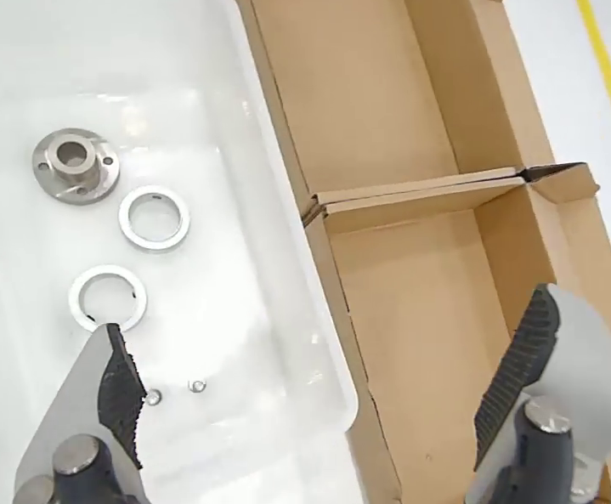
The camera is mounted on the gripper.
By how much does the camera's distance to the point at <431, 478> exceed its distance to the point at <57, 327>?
Roughly 2.0 inches.
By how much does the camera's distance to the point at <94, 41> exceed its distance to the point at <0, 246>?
Roughly 2.2 inches.
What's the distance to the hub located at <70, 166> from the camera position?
Roughly 12.2 inches.
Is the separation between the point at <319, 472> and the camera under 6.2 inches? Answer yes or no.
No.
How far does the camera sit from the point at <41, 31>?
Roughly 13.3 inches.
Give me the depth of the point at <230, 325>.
Roughly 12.8 inches.
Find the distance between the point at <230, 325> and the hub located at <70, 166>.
Roughly 6.3 inches.
